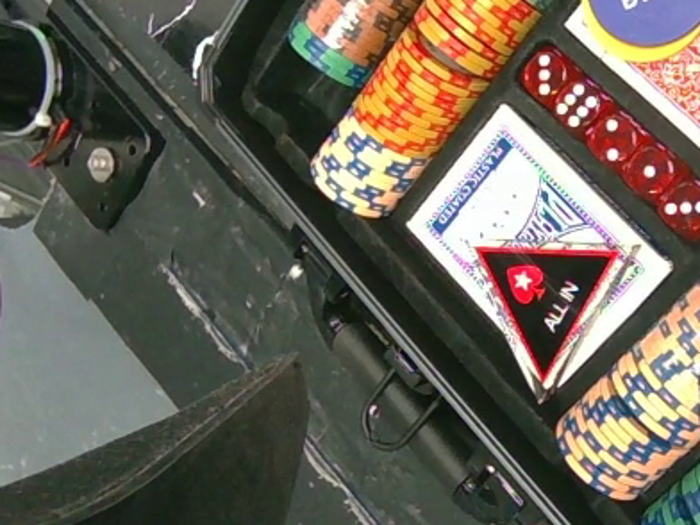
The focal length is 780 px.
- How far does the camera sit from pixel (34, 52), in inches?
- 18.4 inches.
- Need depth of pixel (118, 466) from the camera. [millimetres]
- 96 millimetres.
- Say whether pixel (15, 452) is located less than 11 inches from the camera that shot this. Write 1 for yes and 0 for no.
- 0
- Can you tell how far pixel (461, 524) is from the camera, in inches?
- 13.7 inches.
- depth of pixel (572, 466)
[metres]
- 0.261 metres.
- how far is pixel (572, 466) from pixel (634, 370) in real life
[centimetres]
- 4.1 centimetres.
